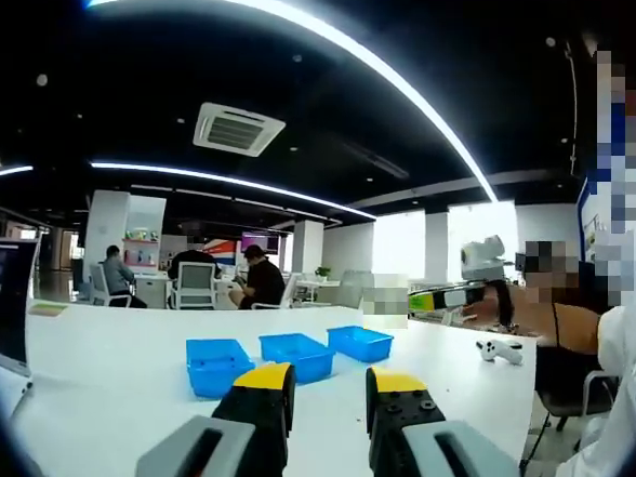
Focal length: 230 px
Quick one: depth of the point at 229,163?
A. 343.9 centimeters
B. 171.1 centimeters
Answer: A
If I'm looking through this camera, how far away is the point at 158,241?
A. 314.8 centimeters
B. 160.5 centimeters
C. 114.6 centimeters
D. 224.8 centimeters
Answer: A
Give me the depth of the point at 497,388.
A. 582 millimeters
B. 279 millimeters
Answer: B
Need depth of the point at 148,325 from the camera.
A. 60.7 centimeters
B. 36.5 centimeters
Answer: A
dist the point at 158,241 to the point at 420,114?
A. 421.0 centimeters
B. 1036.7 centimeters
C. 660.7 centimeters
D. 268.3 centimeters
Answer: A
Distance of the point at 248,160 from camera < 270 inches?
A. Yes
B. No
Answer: A
